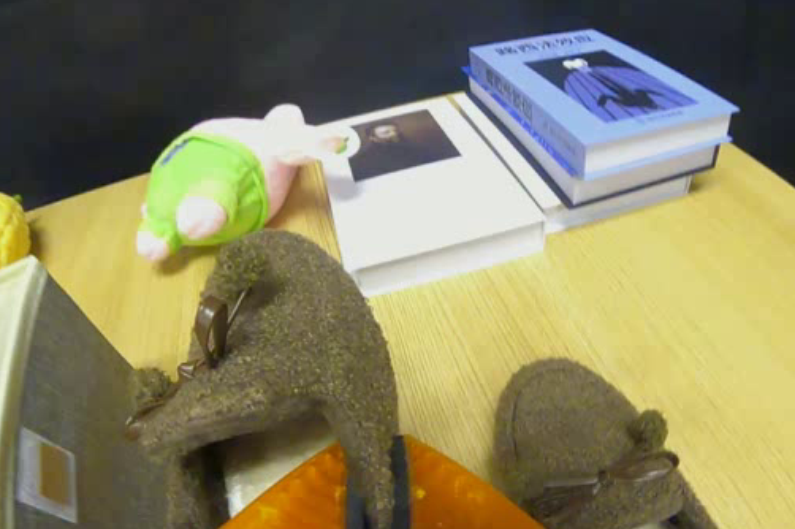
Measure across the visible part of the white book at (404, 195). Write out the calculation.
Physical size: about 16.6 cm
Endpoints: (331, 214), (507, 170)
Size in the image = sqrt((507 - 331)^2 + (214 - 170)^2) = 181 px
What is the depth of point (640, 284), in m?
0.370
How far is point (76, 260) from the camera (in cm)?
50.8
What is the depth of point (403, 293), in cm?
40.4
